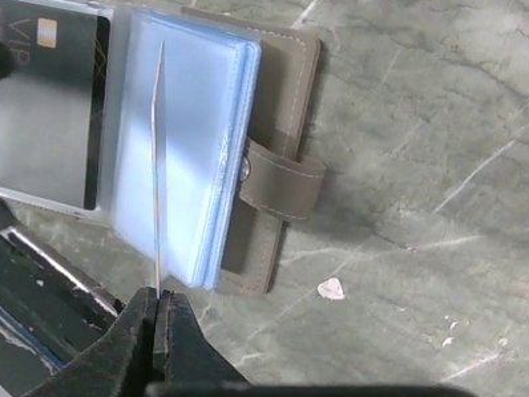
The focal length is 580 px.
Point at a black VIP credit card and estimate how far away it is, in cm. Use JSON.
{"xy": [48, 98], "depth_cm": 24.8}
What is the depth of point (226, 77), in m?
0.191
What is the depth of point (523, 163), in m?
0.168
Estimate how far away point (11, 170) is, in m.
0.269
